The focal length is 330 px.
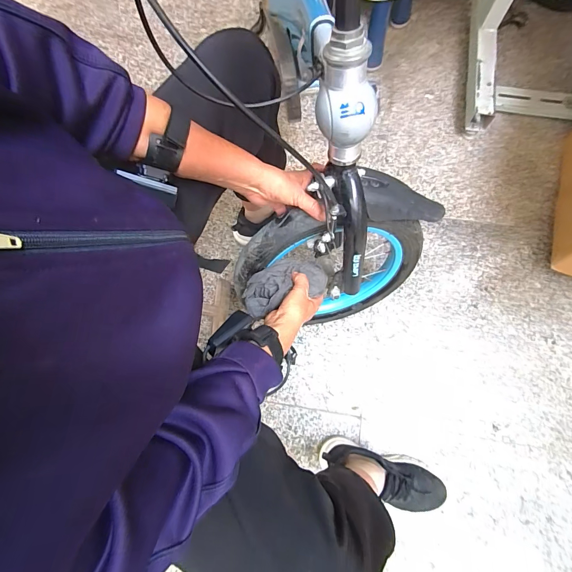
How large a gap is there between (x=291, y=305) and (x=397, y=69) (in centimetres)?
85.0

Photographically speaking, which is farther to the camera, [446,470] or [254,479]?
[446,470]

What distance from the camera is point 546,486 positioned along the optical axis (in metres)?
0.643

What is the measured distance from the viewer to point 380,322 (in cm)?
74.6

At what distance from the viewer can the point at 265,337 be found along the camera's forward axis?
40.7cm

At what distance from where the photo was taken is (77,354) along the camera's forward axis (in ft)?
0.576

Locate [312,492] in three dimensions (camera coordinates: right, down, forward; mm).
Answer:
(26, 201, 318)

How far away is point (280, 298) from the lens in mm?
494

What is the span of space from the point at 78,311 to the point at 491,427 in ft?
2.574

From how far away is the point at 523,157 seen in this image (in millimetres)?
835

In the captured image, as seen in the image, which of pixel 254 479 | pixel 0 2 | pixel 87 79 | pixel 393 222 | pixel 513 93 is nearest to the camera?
pixel 0 2

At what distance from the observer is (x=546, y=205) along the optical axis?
2.620 feet

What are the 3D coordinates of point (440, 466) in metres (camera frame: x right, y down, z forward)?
(0.310, 0.362, 0.654)

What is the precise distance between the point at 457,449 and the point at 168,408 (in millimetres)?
671

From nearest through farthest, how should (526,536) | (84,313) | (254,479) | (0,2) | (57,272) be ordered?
(57,272) → (84,313) → (0,2) → (254,479) → (526,536)

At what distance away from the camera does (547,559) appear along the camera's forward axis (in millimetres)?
611

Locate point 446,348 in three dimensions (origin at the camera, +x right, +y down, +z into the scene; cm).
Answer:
(35.8, 13.8, 72.7)

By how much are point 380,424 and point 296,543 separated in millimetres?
461

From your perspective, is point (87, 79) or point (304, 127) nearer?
point (87, 79)

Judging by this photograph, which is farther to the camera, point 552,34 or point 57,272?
point 552,34

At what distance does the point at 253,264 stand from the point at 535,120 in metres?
0.878

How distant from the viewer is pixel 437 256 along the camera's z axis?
2.561 feet

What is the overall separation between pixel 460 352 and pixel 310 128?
678 millimetres
